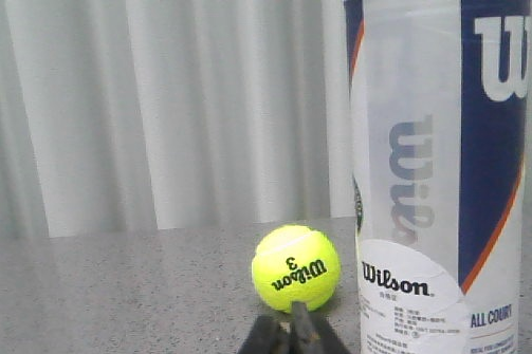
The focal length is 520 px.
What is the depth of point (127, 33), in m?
0.63
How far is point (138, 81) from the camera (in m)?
0.64
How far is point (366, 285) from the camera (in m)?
0.24
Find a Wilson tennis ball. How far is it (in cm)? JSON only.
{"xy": [296, 267], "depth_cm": 37.4}
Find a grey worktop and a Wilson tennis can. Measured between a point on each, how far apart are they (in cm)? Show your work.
Grey worktop: pixel (108, 350), depth ≈ 37.4 cm
Wilson tennis can: pixel (440, 211), depth ≈ 21.1 cm
Gap across the image ≈ 21.2 cm
Depth gap = 37.4 - 21.1 = 16.3 cm
Distance = √(gap across the image² + depth gap²) = √(21.2² + 16.3²) = 26.7 cm
